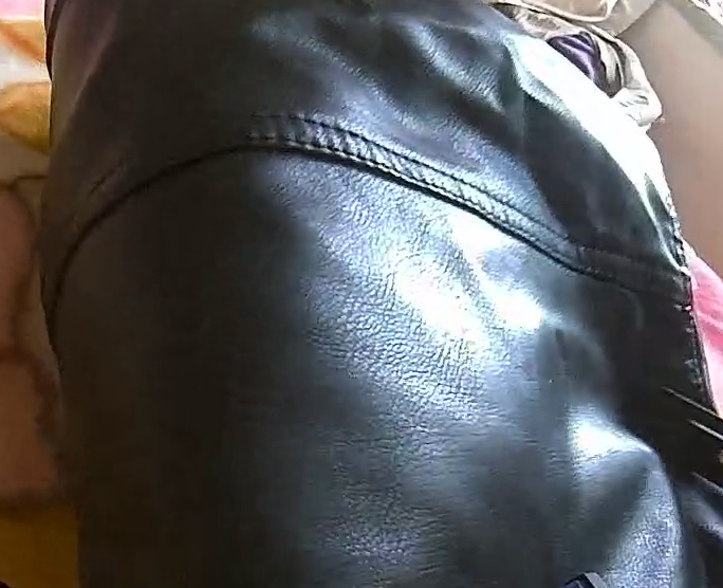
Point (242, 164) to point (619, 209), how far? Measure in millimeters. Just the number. 120
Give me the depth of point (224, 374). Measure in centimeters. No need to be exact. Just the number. 10
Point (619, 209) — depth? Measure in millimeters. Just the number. 183
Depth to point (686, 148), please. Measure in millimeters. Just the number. 1571
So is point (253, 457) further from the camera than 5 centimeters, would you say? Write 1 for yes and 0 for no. 1
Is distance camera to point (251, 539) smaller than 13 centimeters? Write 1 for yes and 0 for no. 1
